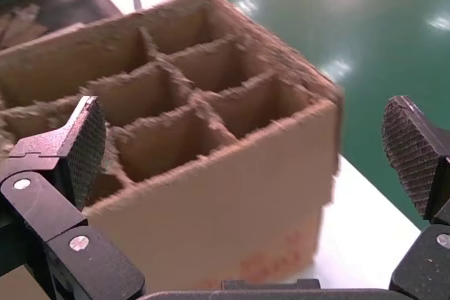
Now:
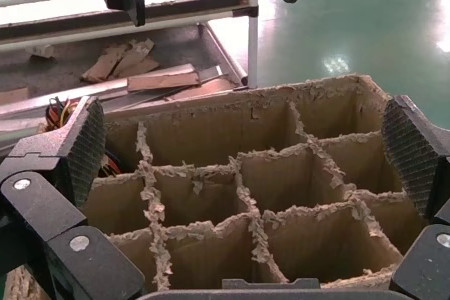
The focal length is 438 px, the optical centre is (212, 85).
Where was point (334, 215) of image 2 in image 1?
[182, 120]
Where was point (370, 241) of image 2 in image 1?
[214, 136]
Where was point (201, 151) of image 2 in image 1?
[58, 90]
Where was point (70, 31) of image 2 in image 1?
out of view
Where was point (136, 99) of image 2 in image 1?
hidden
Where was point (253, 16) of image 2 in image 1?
out of view
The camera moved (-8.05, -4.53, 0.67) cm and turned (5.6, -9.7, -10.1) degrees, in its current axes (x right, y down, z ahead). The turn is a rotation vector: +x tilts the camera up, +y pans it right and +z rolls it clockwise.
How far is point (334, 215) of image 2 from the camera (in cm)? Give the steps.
Match in image 1: (182, 120)
Lens distortion: small
Corrected for the turn = (182, 120) rotated by (-5.6, 9.7, 10.1) degrees = (247, 164)
Disparity in x = 247 - 334 = -87 px
Pixels from centre = 247 - 212 = 35 px
Depth = (focal length · move right - pixels from centre · move ahead) / disparity = (438 · (-8.05) - 35 · 0.67) / (-87) = (-3525.9 - 23.45) / (-87) = -3549.35 / (-87) = 40.8 cm
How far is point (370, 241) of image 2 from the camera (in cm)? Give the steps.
Match in image 1: (214, 136)
Lens distortion: small
Corrected for the turn = (214, 136) rotated by (-5.6, 9.7, 10.1) degrees = (276, 187)
Disparity in x = 276 - 370 = -94 px
Pixels from centre = 276 - 212 = 64 px
Depth = (focal length · move right - pixels from centre · move ahead) / disparity = (438 · (-8.05) - 64 · 0.67) / (-94) = (-3525.9 - 42.88) / (-94) = -3568.78 / (-94) = 38.0 cm
